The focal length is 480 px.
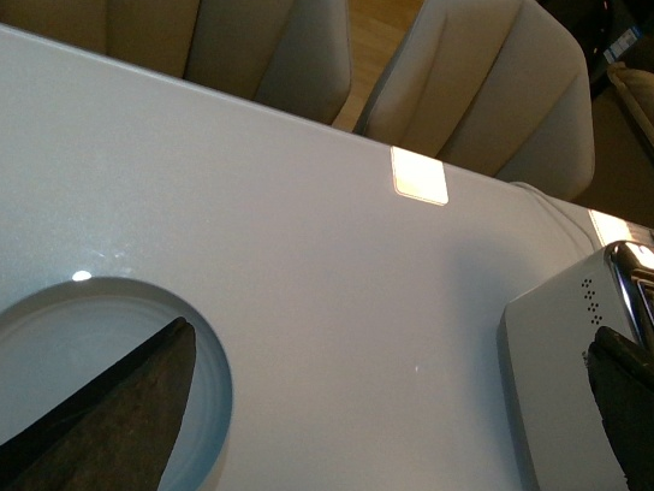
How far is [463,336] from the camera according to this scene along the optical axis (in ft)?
1.888

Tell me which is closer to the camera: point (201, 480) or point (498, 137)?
point (201, 480)

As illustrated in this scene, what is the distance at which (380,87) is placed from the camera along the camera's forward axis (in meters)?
0.756

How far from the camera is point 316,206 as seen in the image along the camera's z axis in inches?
23.70

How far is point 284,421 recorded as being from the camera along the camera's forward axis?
17.21 inches

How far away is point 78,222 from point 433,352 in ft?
1.298

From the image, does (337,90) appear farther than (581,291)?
Yes

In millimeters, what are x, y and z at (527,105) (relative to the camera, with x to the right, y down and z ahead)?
(375, -263, 877)

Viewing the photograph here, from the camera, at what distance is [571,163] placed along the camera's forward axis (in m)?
0.878

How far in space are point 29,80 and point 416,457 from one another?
574mm

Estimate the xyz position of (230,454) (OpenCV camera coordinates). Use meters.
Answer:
(-0.080, 0.174, 0.404)

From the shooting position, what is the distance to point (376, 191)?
2.162ft

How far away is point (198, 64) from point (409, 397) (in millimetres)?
617

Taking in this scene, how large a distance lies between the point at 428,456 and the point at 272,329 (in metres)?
0.201

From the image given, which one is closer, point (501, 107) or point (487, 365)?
point (487, 365)

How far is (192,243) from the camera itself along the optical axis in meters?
0.502

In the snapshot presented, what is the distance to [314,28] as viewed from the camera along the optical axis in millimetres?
715

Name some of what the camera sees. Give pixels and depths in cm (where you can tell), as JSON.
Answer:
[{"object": "plate", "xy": [34, 359], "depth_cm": 38.1}, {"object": "toaster", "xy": [570, 406]}]
